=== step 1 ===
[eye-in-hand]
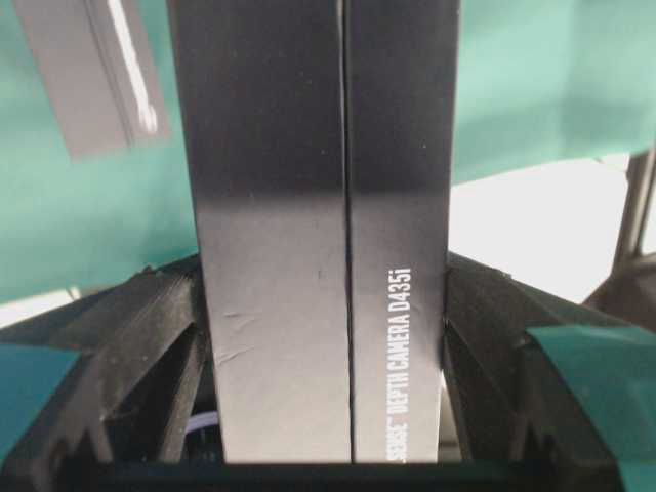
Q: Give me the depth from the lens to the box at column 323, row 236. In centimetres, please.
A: roughly 13.7 centimetres
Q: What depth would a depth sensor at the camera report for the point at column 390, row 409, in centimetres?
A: roughly 15.4 centimetres
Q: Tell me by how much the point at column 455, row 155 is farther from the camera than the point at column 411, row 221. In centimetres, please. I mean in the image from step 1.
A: roughly 40.3 centimetres
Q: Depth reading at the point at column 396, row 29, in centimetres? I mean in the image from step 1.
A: roughly 12.2 centimetres
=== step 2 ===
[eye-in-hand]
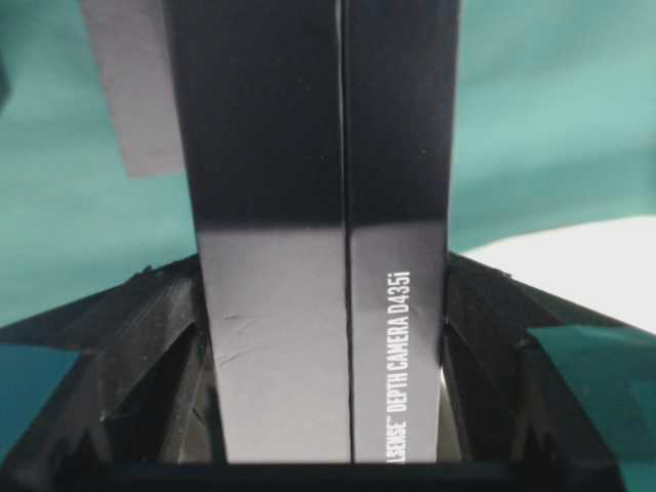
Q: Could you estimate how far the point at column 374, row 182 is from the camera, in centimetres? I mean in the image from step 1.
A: roughly 13.4 centimetres
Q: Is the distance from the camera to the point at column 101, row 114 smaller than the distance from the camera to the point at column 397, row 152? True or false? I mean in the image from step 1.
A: false
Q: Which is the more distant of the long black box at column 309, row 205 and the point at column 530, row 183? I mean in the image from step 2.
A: the point at column 530, row 183
